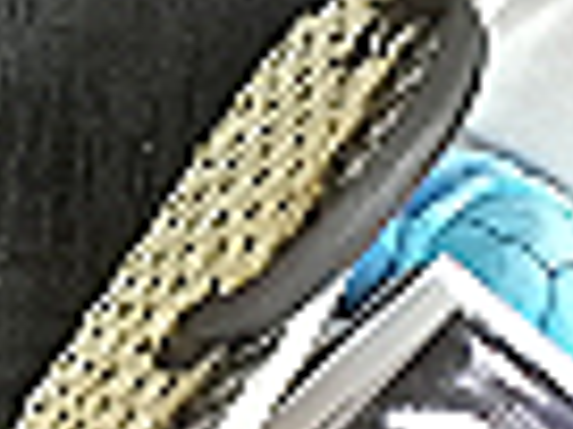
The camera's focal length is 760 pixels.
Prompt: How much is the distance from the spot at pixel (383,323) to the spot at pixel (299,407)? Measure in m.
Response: 0.049 metres

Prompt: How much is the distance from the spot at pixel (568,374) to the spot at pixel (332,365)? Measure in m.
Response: 0.092 metres

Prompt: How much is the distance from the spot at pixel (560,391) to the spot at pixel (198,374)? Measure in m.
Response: 0.151 metres

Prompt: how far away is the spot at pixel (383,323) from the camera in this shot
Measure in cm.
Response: 30.5 centimetres

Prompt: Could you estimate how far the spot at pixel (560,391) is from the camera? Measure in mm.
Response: 296 millimetres

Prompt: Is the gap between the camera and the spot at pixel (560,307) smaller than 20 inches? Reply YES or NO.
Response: YES

